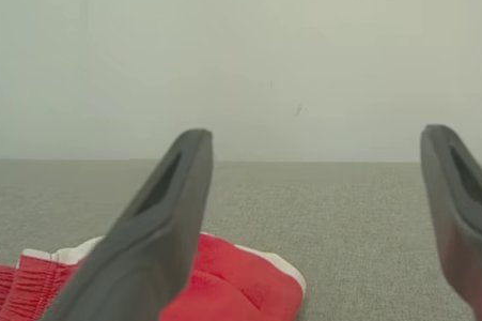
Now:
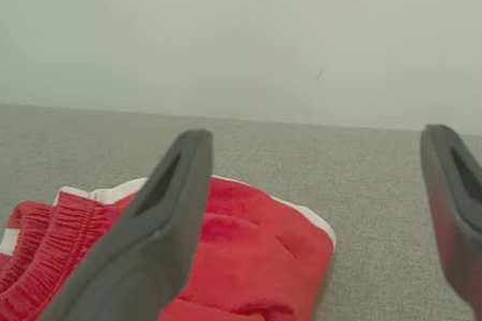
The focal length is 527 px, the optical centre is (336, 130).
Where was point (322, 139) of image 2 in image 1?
[298, 178]
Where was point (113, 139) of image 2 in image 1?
[89, 191]
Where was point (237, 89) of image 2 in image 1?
[219, 130]
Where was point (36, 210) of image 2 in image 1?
[0, 274]
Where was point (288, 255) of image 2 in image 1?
[250, 306]
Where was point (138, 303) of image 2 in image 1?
on the gripper
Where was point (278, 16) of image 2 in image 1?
[254, 56]
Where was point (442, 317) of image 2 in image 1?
out of view
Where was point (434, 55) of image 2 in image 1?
[410, 84]
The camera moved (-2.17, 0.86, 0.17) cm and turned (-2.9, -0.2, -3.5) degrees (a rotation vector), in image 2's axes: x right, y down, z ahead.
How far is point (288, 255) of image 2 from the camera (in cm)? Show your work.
Match in image 1: (250, 306)
Lens distortion: small
With the camera's turn undone = (250, 306) rotated by (2.9, 0.2, 3.5) degrees = (244, 271)
Parallax in x = 244 - 288 = -44 px
Pixels from centre = 244 - 336 = -92 px
Depth = (focal length * move right - pixels from centre * move ahead) / parallax = (527 * (-2.17) - (-92) * 0.17) / (-44) = (-1143.59 - (-15.64)) / (-44) = -1127.95 / (-44) = 25.6 cm
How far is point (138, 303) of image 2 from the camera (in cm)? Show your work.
Match in image 1: it moves with the camera, so can't triangulate
Estimated depth: about 7.3 cm
